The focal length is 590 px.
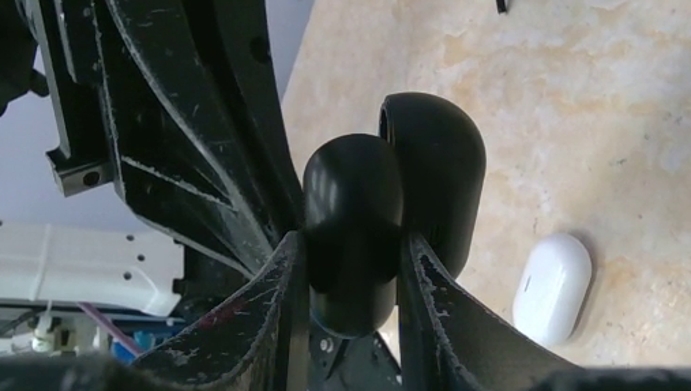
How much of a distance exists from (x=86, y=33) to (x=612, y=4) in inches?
11.63

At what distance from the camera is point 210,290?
54.9 cm

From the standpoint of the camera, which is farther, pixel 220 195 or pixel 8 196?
pixel 8 196

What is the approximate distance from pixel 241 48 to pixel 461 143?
0.275 feet

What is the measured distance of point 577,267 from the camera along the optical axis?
0.323 metres

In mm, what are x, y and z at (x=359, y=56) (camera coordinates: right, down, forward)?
(15, -147, 617)

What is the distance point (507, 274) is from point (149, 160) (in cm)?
26.6

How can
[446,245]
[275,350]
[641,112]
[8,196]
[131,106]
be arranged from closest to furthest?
1. [275,350]
2. [446,245]
3. [131,106]
4. [641,112]
5. [8,196]

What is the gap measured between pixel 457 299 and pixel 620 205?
0.259m

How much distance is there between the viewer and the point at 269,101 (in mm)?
189

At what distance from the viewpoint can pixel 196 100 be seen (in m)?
0.176

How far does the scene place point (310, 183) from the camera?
132 millimetres

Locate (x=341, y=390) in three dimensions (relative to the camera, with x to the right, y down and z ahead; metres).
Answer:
(-0.003, 0.177, 0.547)

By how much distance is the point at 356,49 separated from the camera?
2.044 feet

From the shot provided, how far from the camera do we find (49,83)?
197 mm

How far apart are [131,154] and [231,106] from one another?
0.041 meters

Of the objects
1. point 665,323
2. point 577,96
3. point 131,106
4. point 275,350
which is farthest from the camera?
point 577,96

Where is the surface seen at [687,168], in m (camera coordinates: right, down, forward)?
(0.174, -0.014, 0.288)

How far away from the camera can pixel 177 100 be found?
0.568 ft

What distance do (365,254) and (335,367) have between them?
0.453 m

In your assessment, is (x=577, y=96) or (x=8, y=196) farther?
(x=8, y=196)

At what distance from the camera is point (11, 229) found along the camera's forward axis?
1.582 ft

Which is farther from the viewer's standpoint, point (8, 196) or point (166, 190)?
point (8, 196)
